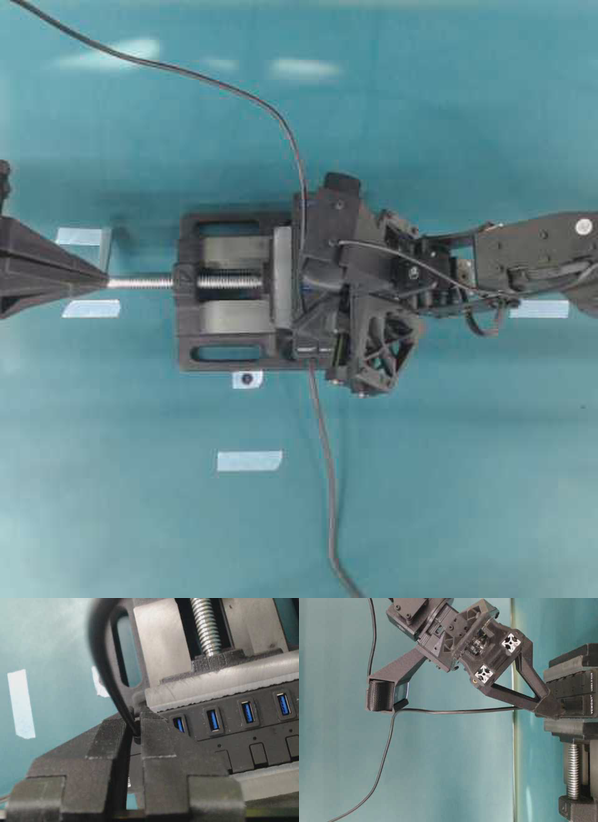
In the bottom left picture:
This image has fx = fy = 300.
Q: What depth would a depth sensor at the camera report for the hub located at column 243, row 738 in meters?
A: The hub located at column 243, row 738 has a depth from the camera of 0.181 metres.
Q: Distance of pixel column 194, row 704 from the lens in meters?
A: The distance between the lens and pixel column 194, row 704 is 0.189 metres.
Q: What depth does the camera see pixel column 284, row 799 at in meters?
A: By my estimate, pixel column 284, row 799 is 0.179 metres from the camera.
